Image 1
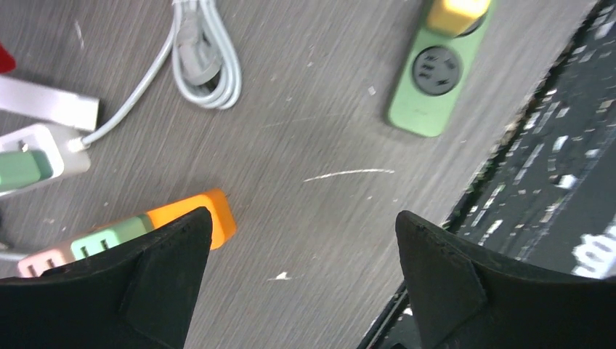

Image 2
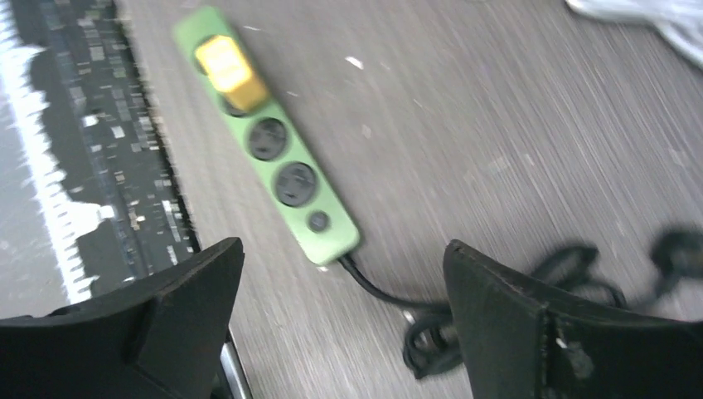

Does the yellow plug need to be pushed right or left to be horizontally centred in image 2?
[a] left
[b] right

[b]

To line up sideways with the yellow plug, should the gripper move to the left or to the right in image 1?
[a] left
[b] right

[b]

